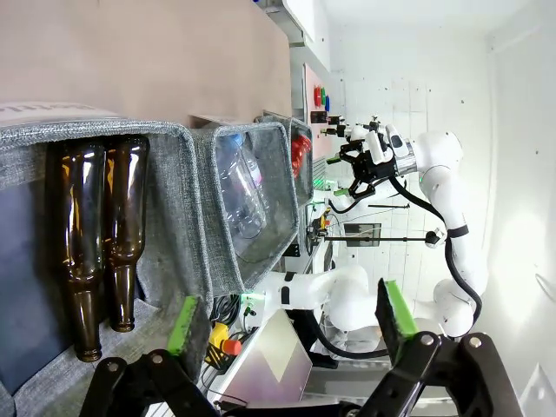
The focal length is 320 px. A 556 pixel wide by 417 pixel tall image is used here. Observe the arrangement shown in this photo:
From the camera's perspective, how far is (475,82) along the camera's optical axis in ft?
8.408

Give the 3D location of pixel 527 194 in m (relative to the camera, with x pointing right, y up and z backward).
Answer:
(2.131, 0.163, -2.086)

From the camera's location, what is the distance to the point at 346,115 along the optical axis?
307.4 cm

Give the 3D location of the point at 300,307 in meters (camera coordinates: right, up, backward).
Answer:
(0.066, -0.279, -0.909)

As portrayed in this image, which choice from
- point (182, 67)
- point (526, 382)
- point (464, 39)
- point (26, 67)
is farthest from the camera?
point (464, 39)

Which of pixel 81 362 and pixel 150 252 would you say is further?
pixel 150 252

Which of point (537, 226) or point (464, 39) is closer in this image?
point (537, 226)

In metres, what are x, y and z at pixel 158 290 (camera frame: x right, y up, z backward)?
(-0.145, -0.094, -0.355)

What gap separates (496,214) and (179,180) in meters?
3.392

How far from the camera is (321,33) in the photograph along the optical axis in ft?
6.548

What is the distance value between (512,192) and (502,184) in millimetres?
240

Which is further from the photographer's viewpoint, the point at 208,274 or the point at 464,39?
the point at 464,39

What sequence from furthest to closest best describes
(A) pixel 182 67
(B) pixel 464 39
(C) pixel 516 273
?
1. (B) pixel 464 39
2. (C) pixel 516 273
3. (A) pixel 182 67

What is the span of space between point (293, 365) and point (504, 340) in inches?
96.21

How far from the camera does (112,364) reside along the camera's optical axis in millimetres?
87

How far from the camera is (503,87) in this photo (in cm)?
229.7

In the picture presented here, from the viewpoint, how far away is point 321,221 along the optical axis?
2.180 metres

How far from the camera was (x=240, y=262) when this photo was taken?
1.674 feet

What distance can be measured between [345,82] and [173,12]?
9.644 ft

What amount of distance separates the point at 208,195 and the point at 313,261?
1.862 m

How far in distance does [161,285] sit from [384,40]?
3244 millimetres

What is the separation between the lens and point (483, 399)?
0.220 ft

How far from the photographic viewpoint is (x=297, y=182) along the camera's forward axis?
956 millimetres
